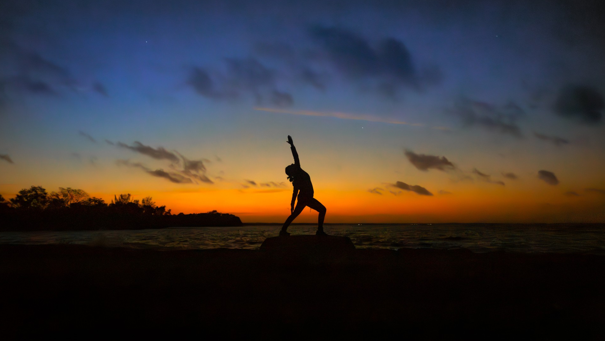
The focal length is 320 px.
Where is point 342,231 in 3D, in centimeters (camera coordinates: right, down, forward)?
(686, 1049, 5539)

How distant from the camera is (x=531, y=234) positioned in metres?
28.1

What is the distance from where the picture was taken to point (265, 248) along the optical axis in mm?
10233

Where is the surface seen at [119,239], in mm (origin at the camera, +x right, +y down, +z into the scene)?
(-11660, 4392, 20390)

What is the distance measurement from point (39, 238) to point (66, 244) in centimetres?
1287

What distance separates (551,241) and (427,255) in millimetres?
14242

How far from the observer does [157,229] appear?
255 feet

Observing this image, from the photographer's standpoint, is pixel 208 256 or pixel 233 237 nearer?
pixel 208 256

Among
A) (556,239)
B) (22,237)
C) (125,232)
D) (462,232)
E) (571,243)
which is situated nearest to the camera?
(571,243)

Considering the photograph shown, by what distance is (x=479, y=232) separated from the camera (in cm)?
3960

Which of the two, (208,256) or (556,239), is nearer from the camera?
(208,256)

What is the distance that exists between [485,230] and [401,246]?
127 ft

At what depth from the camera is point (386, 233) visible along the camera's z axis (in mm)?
35390

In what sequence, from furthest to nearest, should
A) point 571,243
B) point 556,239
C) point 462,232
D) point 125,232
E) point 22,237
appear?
point 125,232, point 462,232, point 22,237, point 556,239, point 571,243

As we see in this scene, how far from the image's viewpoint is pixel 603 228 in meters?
53.5

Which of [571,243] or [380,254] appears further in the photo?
[571,243]

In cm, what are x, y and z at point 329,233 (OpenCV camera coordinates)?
(386, 889, 4529)

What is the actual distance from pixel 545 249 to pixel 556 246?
68.6 inches

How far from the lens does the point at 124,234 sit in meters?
36.8

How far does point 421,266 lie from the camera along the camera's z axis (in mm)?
6684

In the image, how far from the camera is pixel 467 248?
14.8m

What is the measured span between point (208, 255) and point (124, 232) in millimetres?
46963

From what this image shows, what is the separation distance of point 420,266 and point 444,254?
2.62 meters
